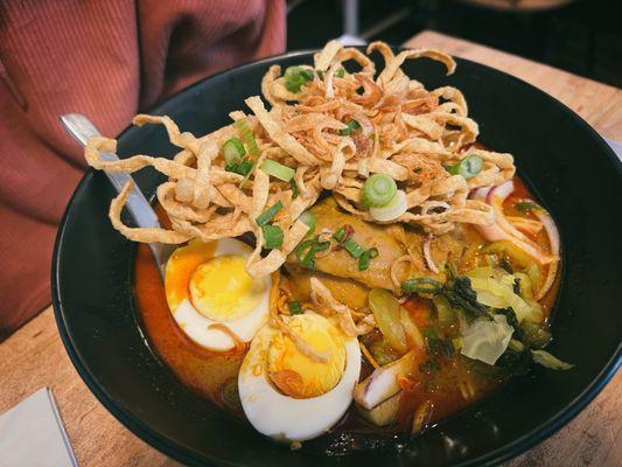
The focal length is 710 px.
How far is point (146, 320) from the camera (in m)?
0.308
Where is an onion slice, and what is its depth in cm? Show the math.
Location: (553, 250)
Endpoints: (545, 294), (549, 214)
Apparent size = √((549 - 545)² + (294 - 214)²) = 80 px
Physical size ≈ 3.6 cm
Distance = focal length × physical size / apparent size = 710 × 3.6 / 80 = 31.9 cm
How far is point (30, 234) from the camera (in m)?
0.358
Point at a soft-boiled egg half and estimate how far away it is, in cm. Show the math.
Location: (299, 378)
Endpoints: (256, 429), (340, 332)
Apparent size = √((340 - 256)² + (429 - 332)²) = 128 px
Physical size ≈ 5.1 cm
Distance = focal length × physical size / apparent size = 710 × 5.1 / 128 = 28.3 cm
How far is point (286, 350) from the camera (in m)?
0.285
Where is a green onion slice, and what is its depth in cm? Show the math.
Location: (421, 286)
Endpoints: (402, 285), (441, 286)
Apparent size = √((441 - 402)² + (286 - 285)²) = 39 px
Physical size ≈ 1.6 cm
Distance = focal length × physical size / apparent size = 710 × 1.6 / 39 = 29.1 cm
